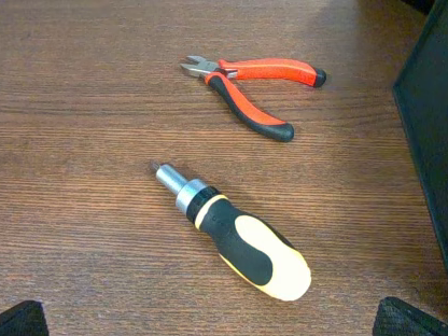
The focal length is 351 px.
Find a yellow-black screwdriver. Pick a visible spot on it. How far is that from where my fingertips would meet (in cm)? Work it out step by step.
Where the fingertips would meet: pixel (209, 318), depth ≈ 9.5 cm
Yellow-black screwdriver: pixel (239, 237), depth ≈ 17.8 cm
Ahead = object depth - fingertip depth = 17.8 - 9.5 = 8.3 cm
Right of the fingertips ≈ 1.4 cm
Down from the fingertips ≈ -1.2 cm
Straight-line distance = √(ahead² + right² + down²) = √(8.3² + 1.4² + (-1.2)²) = 8.5 cm
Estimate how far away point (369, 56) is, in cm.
28.7
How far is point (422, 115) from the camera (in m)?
0.234
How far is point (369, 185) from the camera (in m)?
0.225
